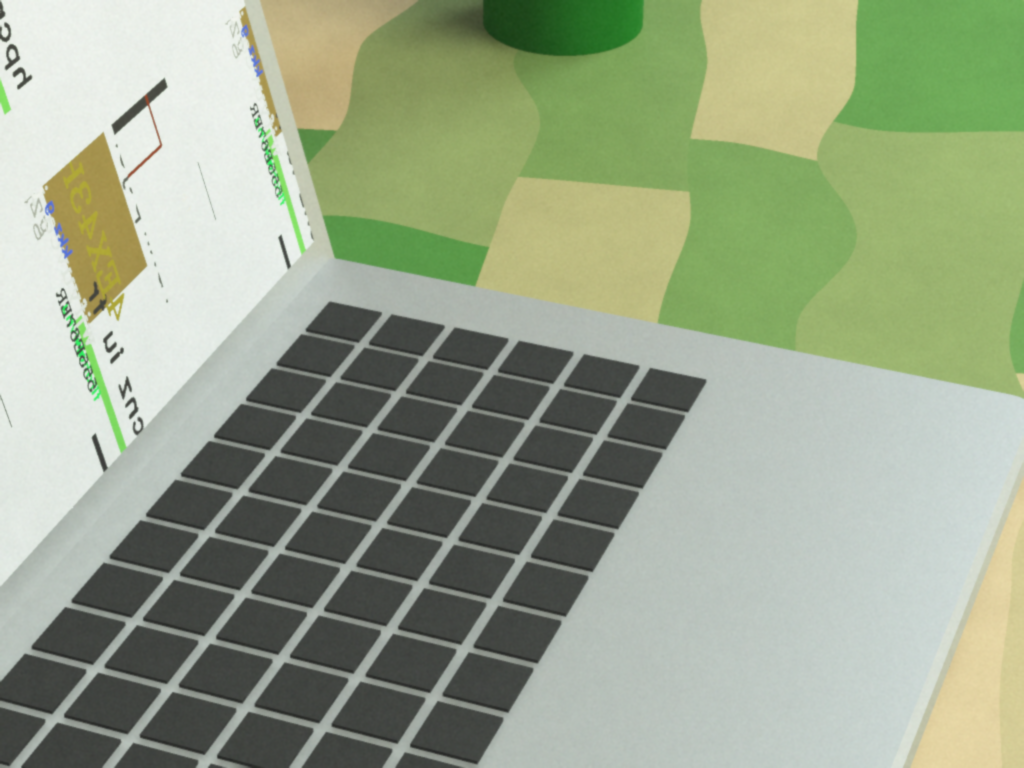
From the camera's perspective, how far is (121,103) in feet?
2.209

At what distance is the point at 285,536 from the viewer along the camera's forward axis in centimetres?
65.5

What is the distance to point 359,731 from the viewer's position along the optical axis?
592 mm

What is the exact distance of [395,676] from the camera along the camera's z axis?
0.608 metres

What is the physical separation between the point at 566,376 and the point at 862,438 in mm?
82

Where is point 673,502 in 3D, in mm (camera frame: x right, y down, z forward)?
(41, 30, 669)

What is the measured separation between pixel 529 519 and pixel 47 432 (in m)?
0.120

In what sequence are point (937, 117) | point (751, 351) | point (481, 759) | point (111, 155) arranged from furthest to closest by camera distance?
point (937, 117) → point (751, 351) → point (111, 155) → point (481, 759)

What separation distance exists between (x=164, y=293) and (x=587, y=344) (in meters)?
0.119

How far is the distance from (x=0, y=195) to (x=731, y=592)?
197 mm

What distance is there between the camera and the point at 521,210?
0.821 metres

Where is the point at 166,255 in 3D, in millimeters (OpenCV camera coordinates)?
(-90, -33, 691)

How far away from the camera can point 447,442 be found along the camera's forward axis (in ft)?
2.261

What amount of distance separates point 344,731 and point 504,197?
0.899 ft

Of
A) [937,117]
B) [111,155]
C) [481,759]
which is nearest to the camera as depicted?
[481,759]

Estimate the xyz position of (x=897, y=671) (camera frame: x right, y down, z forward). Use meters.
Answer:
(0.089, 0.066, 0.613)

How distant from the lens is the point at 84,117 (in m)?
0.658

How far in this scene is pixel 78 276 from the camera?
2.146 ft

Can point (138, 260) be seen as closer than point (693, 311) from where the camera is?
Yes

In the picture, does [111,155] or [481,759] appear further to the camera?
[111,155]

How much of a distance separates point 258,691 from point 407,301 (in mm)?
176

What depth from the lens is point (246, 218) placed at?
2.388ft

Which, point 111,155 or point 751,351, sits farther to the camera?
point 751,351
